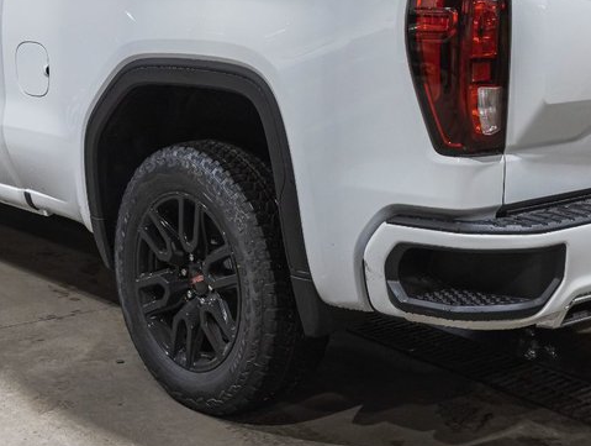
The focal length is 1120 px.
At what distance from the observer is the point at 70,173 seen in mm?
3478

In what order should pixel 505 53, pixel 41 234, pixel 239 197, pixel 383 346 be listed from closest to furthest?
1. pixel 505 53
2. pixel 239 197
3. pixel 383 346
4. pixel 41 234

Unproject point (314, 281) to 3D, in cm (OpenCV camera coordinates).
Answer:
(4, 14, 272)

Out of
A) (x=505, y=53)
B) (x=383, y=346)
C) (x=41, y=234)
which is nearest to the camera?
(x=505, y=53)

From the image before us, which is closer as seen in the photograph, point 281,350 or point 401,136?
point 401,136

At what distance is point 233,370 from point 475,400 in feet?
2.61

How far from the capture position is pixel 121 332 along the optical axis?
3926 mm

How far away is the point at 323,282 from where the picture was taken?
2.68 m

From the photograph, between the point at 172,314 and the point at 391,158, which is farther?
the point at 172,314

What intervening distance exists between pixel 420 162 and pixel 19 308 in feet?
7.34

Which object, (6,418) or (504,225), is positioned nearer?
(504,225)

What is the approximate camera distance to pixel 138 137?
341 centimetres

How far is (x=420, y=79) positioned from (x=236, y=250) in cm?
76

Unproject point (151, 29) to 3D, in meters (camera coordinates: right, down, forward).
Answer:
(-0.40, -0.53, 3.03)

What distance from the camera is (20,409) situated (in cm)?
328

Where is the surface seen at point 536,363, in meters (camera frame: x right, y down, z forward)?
(0.78, 0.45, 3.66)

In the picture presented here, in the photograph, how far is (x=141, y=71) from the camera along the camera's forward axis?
307cm

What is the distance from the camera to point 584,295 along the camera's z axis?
2492 millimetres

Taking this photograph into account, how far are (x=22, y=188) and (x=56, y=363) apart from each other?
2.00ft

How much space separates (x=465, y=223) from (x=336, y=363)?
1.35 metres

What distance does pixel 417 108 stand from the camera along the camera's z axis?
2.41m

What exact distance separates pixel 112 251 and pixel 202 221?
57 cm

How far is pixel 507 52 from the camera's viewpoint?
7.72 ft
